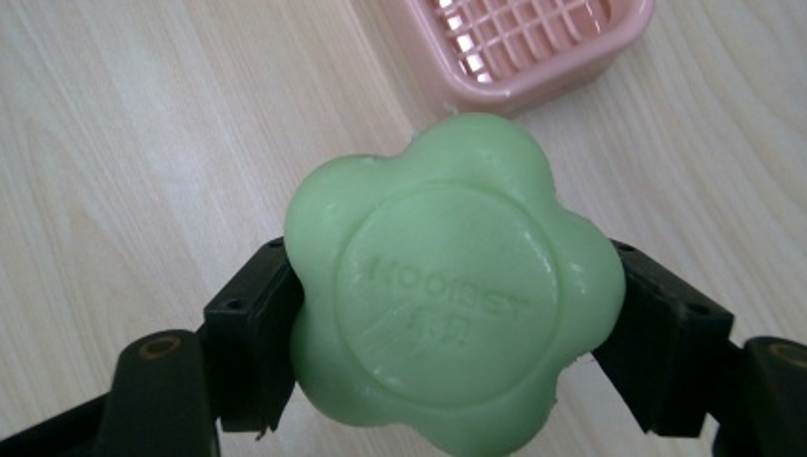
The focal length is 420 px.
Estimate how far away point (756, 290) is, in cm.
17.4
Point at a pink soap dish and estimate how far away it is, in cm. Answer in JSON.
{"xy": [499, 52], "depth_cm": 15.9}
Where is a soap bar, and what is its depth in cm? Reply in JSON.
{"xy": [463, 278], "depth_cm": 6.7}
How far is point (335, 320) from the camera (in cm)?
7.2
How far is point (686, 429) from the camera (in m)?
0.070
